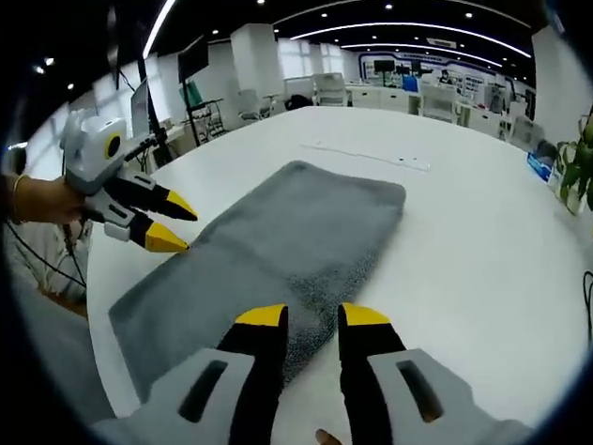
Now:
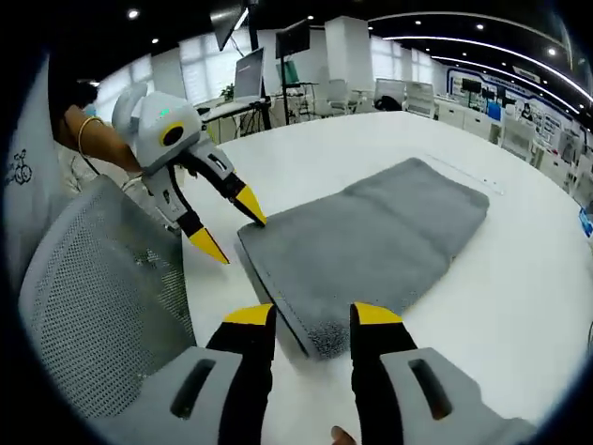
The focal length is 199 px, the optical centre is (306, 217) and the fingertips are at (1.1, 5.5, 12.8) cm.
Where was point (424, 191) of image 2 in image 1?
[311, 201]
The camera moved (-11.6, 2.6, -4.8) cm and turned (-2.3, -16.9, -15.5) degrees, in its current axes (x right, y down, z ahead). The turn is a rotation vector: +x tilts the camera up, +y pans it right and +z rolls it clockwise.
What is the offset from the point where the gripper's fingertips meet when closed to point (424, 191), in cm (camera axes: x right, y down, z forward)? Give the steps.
Same point in image 1: (311, 201)
Lens distortion: too large to triangulate
Estimated depth ≈ 28.2 cm
Right of the camera ≈ 19.3 cm
Down from the camera ≈ -4.2 cm
From the fingertips = (right, down, depth) - fingertips = (19.3, -4.2, 28.2) - (1.1, 5.5, 12.8) = (18.2, -9.7, 15.4) cm
If I closed now, would that point be between the fingertips? no
